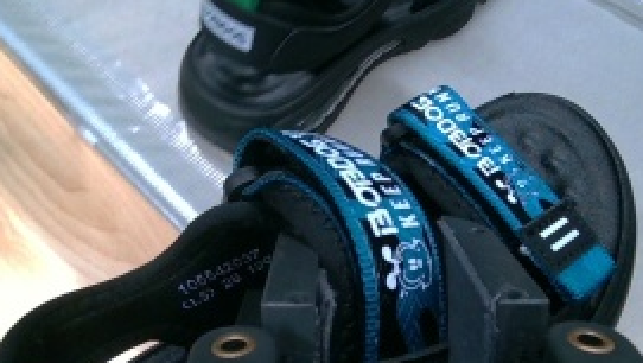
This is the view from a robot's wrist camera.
From the look of it, the spot at (x=266, y=103) is 8.6 inches from the camera.
The camera is separated from the spot at (x=43, y=69) by 10.5 inches.
Along the camera's viewing axis, the spot at (x=271, y=51) is 7.5 inches out.
The segment joining the spot at (x=84, y=259) and the spot at (x=271, y=51) has a length of 12.2 inches.
